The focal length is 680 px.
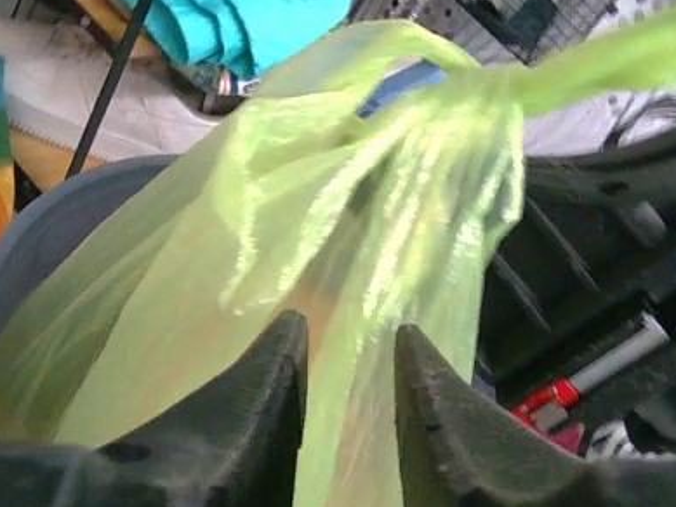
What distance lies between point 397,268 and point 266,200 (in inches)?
1.40

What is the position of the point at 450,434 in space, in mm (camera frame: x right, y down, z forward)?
(14, 23, 84)

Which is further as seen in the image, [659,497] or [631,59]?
[631,59]

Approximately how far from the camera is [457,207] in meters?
0.155

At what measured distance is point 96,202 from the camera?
1.003 ft

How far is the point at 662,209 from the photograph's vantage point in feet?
0.584

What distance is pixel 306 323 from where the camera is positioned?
15.5 cm

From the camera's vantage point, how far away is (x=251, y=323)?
164 millimetres

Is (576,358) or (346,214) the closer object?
(346,214)

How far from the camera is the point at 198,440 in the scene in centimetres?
8.1

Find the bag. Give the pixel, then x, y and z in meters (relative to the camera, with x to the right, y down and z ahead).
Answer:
(374, 181), at (0.009, -0.017, 0.161)

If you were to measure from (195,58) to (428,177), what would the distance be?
395 mm

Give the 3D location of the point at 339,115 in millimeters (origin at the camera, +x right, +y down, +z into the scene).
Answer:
(1, -33, 161)

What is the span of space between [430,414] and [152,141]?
0.607m

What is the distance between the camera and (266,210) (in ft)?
0.537

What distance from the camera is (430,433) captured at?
8.5 cm

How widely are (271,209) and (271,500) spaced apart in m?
0.081

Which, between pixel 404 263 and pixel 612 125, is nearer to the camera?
pixel 404 263
